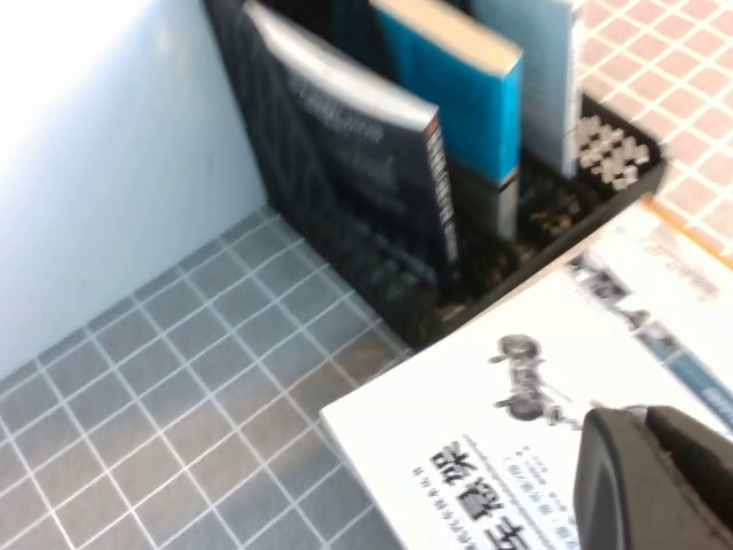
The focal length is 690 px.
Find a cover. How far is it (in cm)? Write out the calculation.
Location: (464, 453)
Opposite edges: (386, 518), (709, 320)
Size in pixels = √((709 - 386)² + (518 - 320)²) = 379 px
Real size ≈ 27.0 cm
Depth = focal length × real size / size in pixels = 690 × 27.0 / 379 = 49.2 cm
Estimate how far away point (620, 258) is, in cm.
53.7
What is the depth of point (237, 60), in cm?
53.2
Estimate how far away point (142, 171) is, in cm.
57.2
